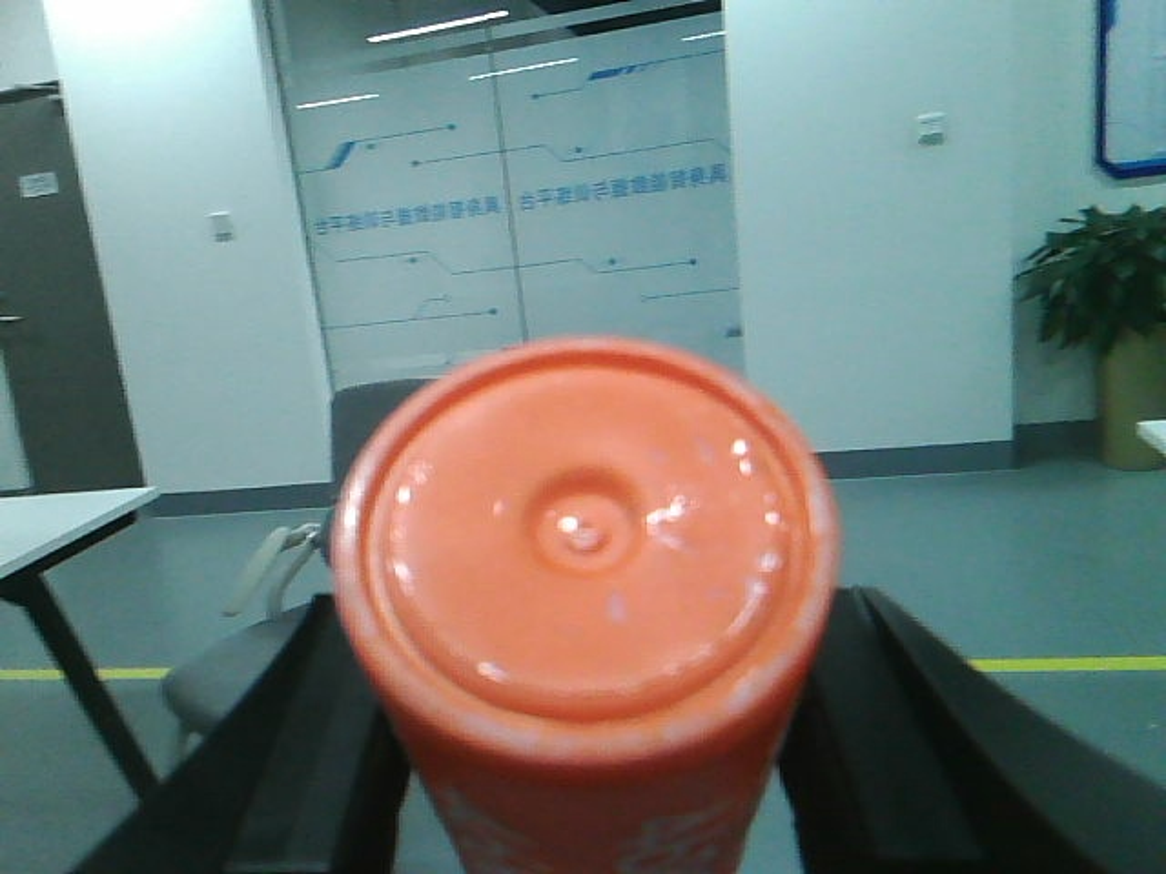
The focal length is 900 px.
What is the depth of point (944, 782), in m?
0.081
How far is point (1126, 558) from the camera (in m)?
2.462
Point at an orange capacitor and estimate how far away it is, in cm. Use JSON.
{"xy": [585, 538], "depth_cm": 9.0}
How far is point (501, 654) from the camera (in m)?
0.082
